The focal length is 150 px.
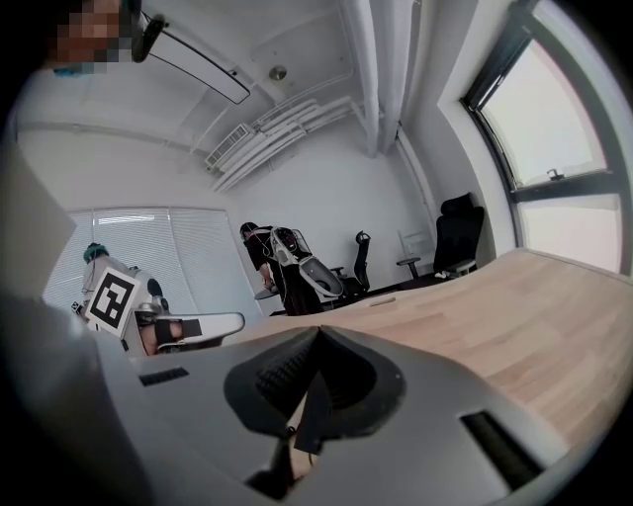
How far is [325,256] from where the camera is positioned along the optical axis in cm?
230.9

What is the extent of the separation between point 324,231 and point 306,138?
162.8 centimetres

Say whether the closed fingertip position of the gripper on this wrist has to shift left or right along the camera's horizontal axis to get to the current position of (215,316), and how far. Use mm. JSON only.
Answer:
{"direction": "left", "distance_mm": 103}

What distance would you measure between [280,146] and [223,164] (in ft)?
3.16

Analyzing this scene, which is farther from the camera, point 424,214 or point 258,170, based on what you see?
point 258,170

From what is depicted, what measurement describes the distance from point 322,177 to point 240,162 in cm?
131.8

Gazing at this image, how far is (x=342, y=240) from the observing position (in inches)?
86.88

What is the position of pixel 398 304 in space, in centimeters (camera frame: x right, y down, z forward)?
(28.7, 18.8, 49.2)

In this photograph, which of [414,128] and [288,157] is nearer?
[414,128]

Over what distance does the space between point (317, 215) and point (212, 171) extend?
2.24 metres

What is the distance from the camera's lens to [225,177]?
210.4 cm

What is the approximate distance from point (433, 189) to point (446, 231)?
651 mm

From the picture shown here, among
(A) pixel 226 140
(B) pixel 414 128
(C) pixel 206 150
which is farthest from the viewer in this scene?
(C) pixel 206 150

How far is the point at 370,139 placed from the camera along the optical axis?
1.49m

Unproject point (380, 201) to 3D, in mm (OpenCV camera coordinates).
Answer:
(861, -733, 1959)

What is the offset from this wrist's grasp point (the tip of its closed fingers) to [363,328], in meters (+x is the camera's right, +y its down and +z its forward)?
(0.150, 0.190, 0.336)

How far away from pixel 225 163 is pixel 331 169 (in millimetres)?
1700

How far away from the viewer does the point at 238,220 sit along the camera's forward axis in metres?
2.71

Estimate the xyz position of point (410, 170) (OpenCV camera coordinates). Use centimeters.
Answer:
(107.7, -97.0, 146.4)

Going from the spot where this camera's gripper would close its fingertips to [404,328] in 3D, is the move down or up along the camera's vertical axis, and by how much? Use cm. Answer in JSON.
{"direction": "down", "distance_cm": 15.9}

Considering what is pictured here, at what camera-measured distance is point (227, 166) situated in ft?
6.60

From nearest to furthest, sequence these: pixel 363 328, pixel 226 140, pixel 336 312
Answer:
pixel 363 328 → pixel 336 312 → pixel 226 140

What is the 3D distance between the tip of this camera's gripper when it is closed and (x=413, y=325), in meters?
0.40

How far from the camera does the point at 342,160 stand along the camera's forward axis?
2.04m

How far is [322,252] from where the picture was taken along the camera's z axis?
2.31 metres

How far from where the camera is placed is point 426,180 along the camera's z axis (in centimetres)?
132.6

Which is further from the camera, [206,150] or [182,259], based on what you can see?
[206,150]
